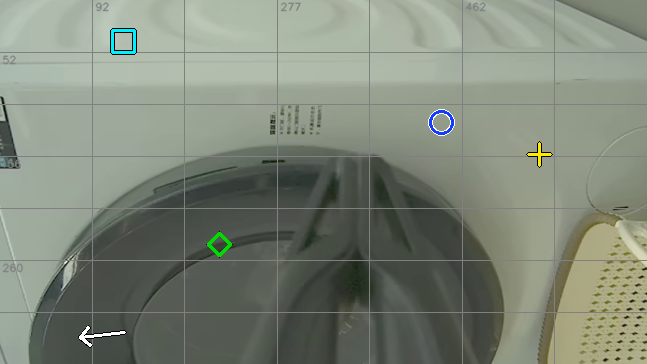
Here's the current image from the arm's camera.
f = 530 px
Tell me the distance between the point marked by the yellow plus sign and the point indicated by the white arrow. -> about 0.459 metres
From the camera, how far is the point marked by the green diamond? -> about 0.470 metres
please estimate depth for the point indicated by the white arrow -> about 0.492 metres
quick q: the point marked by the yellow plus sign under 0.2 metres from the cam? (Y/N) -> N
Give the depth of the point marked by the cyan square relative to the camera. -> about 0.488 metres
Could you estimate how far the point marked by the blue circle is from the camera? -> about 0.457 metres
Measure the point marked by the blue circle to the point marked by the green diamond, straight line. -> about 0.225 metres
